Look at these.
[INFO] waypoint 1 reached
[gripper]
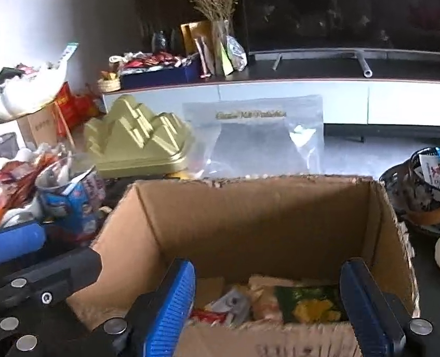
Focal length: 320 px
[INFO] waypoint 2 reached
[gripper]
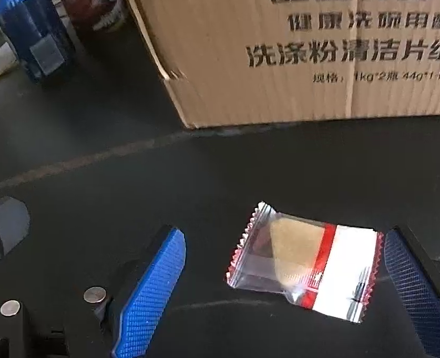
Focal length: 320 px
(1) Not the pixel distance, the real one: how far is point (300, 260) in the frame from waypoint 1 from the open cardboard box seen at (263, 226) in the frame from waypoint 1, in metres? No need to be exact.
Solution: About 0.06 m
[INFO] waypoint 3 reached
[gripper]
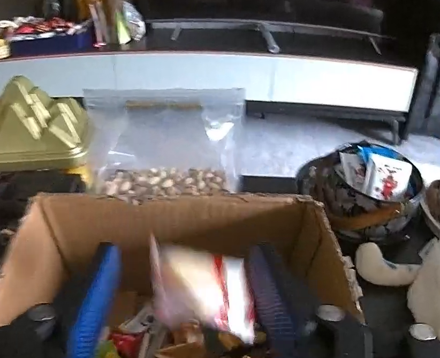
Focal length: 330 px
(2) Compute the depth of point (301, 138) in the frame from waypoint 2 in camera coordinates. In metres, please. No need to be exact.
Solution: About 0.18 m
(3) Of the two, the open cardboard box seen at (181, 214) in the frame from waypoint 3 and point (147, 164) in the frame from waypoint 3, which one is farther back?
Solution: Point (147, 164) in the frame from waypoint 3
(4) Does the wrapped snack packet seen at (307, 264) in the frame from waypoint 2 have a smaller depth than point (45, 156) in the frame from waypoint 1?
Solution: Yes
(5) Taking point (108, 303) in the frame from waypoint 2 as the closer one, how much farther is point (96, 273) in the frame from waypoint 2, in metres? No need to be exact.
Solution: About 0.09 m
